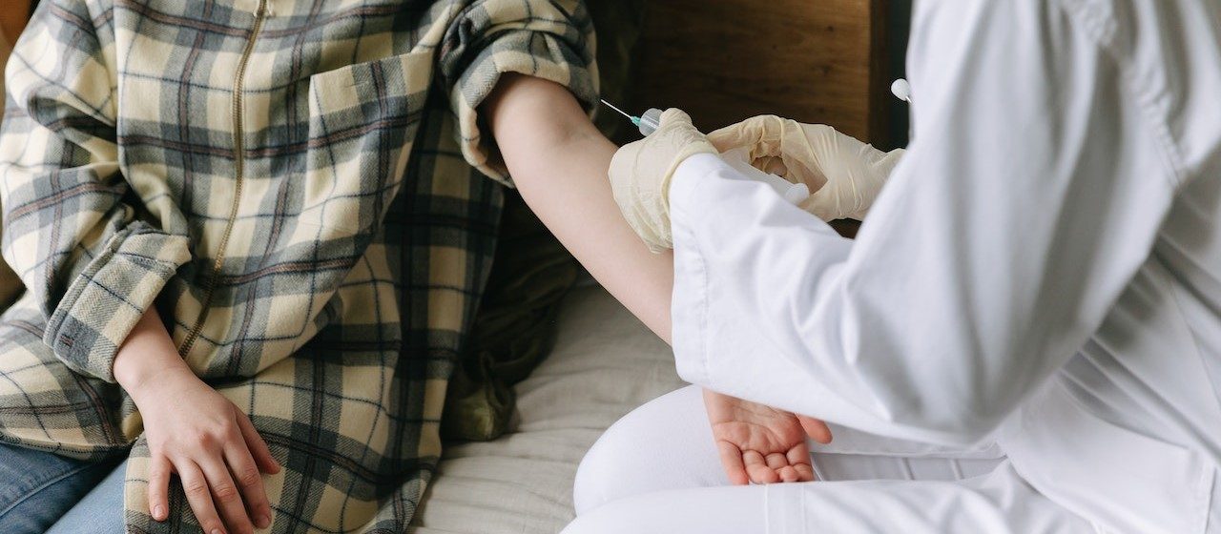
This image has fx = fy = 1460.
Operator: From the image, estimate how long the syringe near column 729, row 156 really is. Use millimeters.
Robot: 158 mm
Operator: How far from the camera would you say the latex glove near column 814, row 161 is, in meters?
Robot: 1.046 m
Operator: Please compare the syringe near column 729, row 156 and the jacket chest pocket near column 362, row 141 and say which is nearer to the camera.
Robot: the syringe
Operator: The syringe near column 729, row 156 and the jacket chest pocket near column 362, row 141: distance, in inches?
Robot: 13.5 in
